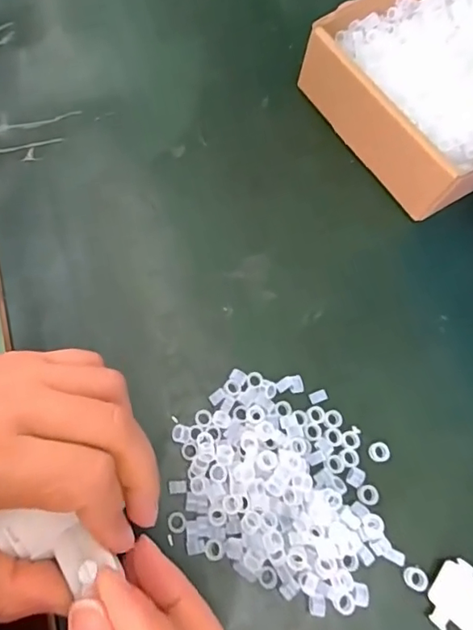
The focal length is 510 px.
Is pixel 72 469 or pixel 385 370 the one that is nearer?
pixel 72 469

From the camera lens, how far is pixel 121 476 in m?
0.206

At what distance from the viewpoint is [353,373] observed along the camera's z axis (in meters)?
0.301

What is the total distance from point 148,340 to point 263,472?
0.089 metres

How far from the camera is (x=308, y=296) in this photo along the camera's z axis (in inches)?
12.30

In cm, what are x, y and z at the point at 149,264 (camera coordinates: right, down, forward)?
(-5.3, -3.2, 30.1)

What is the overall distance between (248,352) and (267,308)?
0.028 metres

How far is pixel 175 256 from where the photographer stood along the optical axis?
0.306 metres

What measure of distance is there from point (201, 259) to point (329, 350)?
0.291 ft

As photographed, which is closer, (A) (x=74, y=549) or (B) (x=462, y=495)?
(A) (x=74, y=549)

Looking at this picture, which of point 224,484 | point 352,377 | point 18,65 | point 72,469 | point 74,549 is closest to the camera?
point 72,469

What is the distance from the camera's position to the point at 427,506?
0.285m

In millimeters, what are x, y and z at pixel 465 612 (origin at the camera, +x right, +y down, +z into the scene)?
(97, 127, 270)

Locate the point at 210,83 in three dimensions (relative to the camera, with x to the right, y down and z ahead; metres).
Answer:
(-0.020, -0.175, 0.362)

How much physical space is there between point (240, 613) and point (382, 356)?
14.6 cm

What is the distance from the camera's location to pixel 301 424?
285 mm

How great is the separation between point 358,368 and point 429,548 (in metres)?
0.086

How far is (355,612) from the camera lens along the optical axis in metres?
0.269

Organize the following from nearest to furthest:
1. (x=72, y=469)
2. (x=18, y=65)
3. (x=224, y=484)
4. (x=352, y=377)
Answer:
(x=72, y=469), (x=224, y=484), (x=352, y=377), (x=18, y=65)

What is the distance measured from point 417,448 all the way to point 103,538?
0.552 feet

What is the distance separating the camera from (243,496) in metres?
0.265

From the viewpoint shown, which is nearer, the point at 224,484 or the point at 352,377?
the point at 224,484

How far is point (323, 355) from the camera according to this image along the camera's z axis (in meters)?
0.302
